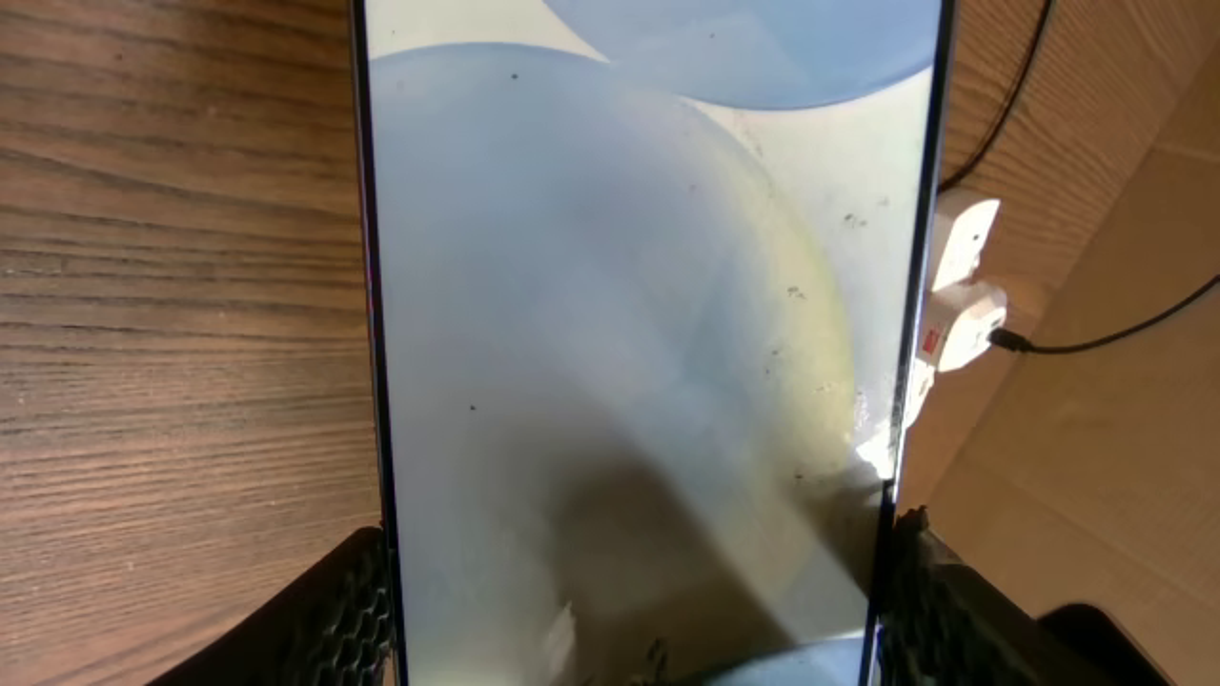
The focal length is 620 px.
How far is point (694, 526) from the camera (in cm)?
9.1
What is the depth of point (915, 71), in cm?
7.7
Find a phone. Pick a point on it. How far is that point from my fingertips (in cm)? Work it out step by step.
Where the fingertips would meet: at (605, 563), depth ≈ 9.5 cm
Phone: at (650, 162), depth ≈ 7.7 cm
Forward = object depth - fingertip depth = 7.7 - 9.5 = -1.8 cm
Right of the fingertips ≈ 0.6 cm
Down from the fingertips ≈ -5.6 cm
Straight-line distance = √(forward² + right² + down²) = √((-1.8)² + 0.6² + (-5.6)²) = 5.9 cm
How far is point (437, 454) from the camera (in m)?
0.085
